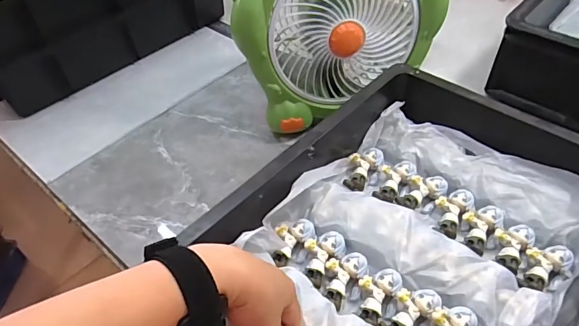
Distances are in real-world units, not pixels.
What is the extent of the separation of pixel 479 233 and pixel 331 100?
9.56 inches

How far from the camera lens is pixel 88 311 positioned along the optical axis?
205 mm

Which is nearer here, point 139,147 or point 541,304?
point 541,304

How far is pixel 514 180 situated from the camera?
47.3 cm

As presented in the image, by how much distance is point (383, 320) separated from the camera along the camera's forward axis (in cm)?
38.9

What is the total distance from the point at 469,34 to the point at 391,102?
0.315 m

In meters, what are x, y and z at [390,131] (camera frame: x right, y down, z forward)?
(0.130, -0.040, 0.543)

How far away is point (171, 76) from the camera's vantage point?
2.252 feet

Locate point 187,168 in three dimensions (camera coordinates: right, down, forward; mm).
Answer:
(-132, 9, 548)

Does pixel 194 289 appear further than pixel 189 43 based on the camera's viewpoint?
No

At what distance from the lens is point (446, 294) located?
0.394 meters

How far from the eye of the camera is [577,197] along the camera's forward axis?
0.442 meters

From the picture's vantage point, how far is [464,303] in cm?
38.5

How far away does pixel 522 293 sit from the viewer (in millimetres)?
388

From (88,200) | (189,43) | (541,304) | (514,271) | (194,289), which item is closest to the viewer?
(194,289)

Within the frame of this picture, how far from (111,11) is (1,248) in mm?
1080

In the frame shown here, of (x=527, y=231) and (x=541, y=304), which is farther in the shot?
(x=527, y=231)

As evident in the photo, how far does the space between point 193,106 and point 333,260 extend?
33.7cm

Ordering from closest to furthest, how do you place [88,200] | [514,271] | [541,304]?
[541,304]
[514,271]
[88,200]

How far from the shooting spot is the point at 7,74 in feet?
1.963

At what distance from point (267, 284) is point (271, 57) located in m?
0.306

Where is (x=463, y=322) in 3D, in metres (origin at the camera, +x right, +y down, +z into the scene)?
(0.157, 0.144, 0.367)

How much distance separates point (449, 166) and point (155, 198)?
0.357 m
